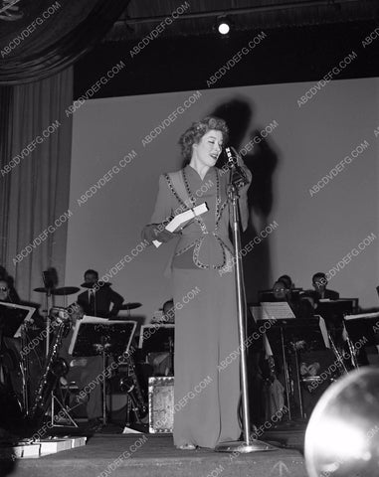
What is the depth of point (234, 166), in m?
2.85
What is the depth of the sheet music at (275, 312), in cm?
608.6
